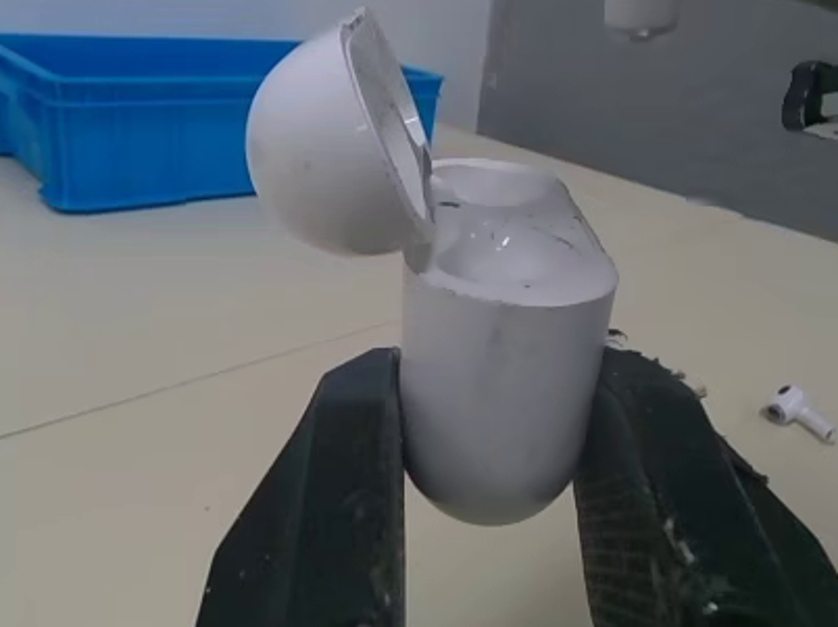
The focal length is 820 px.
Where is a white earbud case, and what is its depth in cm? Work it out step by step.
Pixel: (499, 353)
Edges: (326, 29), (570, 477)
Apparent size = √((570 - 326)² + (477 - 29)²) = 510 px
Actual size ≈ 5.0 cm
Depth = focal length × actual size / apparent size = 820 × 5.0 / 510 = 8.0 cm
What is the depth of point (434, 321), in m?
0.077
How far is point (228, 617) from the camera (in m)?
0.061
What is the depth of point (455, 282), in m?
0.075
